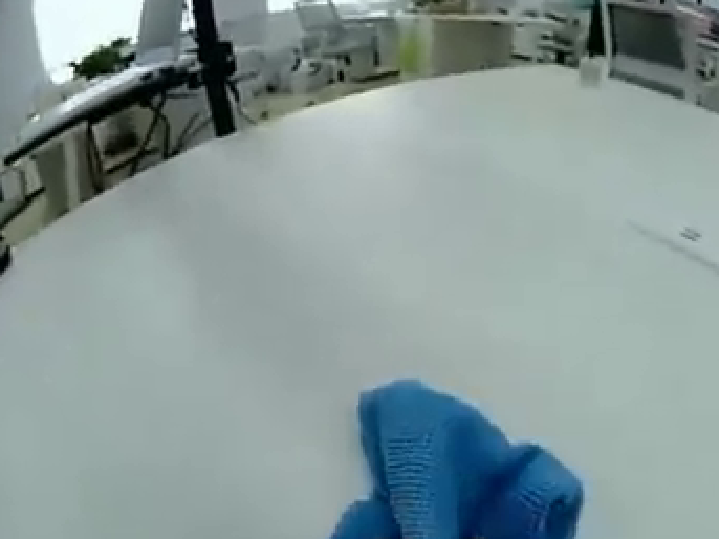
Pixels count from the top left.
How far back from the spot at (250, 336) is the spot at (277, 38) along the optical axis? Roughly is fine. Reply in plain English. The spot at (277, 38) sits deeper in the scene than the spot at (250, 336), by 159 inches.
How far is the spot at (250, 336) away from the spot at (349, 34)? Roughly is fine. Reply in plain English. The direct distance between the spot at (250, 336) and the spot at (349, 34) works out to 166 inches.
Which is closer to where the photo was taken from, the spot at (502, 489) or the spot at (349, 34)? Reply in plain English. Of the two, the spot at (502, 489) and the spot at (349, 34), the one nearest the camera is the spot at (502, 489).
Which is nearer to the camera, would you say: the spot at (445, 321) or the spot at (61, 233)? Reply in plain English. Between the spot at (445, 321) and the spot at (61, 233), the lens is nearest to the spot at (445, 321).
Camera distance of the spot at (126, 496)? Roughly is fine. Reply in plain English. Along the camera's viewing axis, the spot at (126, 496) is 6 inches out.
